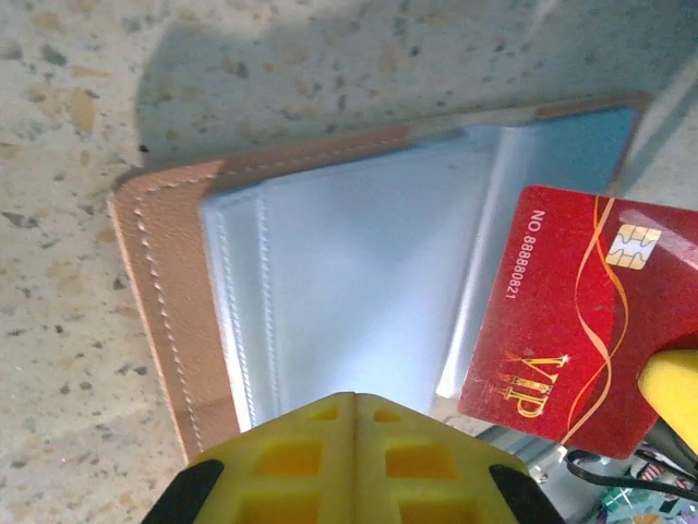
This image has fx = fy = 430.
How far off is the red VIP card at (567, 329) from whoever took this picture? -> 0.112 m.
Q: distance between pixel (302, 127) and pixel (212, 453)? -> Somewhere around 0.059 m.
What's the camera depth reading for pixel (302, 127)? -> The depth is 0.080 m.
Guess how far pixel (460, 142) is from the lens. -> Close to 0.097 m.
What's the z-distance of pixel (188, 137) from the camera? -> Pixel (188, 137) sits about 0.070 m away.
